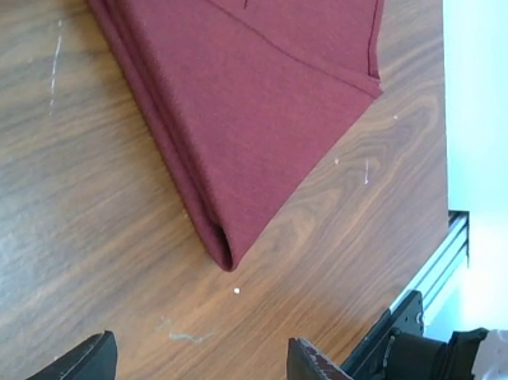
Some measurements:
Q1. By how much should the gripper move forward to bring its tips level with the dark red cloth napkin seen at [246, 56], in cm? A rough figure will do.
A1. 25 cm

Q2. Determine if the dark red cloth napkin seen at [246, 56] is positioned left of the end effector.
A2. nope

